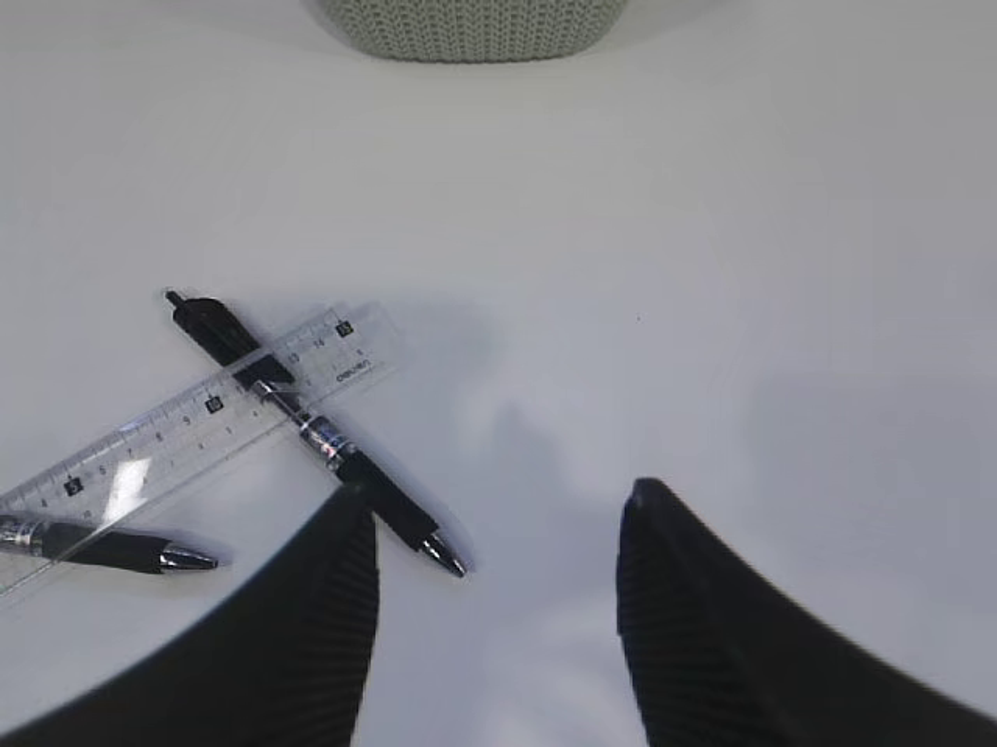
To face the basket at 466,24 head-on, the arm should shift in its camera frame up.
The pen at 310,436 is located one hundred forty-nine millimetres from the end effector's fingertips.
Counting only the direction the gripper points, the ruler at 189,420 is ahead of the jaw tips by one hundred twenty-six millimetres.
